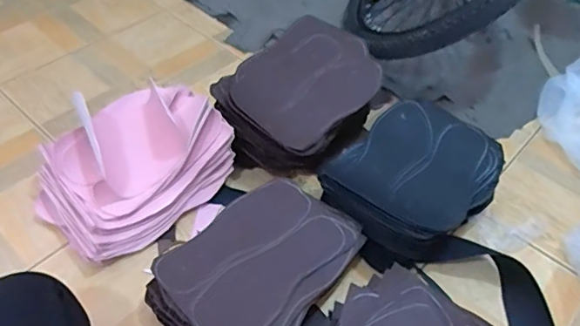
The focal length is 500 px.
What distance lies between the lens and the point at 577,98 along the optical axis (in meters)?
0.965

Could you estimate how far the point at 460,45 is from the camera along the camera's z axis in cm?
105.9

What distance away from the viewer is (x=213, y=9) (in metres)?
1.145

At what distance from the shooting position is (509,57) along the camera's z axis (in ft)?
3.530

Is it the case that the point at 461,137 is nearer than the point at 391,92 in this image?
Yes

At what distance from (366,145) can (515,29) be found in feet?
1.852

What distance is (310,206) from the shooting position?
72.0 centimetres

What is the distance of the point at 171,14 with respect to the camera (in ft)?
3.641

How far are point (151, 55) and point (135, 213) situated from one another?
439 millimetres

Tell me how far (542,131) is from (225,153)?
23.91 inches

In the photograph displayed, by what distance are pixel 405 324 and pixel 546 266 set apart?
31.7 cm

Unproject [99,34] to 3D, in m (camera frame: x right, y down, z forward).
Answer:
(-0.403, -0.272, 1.057)

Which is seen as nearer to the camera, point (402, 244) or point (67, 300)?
point (67, 300)

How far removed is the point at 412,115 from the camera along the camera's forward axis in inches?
32.13

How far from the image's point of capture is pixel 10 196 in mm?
762

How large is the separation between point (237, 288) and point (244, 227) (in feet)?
0.288

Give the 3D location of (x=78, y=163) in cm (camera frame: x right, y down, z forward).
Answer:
(-30.9, 0.1, 73.0)

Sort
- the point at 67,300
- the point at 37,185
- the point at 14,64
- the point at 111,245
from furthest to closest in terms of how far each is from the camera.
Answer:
the point at 14,64 → the point at 37,185 → the point at 111,245 → the point at 67,300

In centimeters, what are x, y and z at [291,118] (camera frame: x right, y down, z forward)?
(0.2, -7.1, 78.7)

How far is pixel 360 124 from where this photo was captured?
34.40 inches

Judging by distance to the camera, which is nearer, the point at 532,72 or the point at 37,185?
the point at 37,185

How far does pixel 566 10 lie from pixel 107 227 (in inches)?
47.06

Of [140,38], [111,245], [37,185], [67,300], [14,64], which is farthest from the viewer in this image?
[140,38]
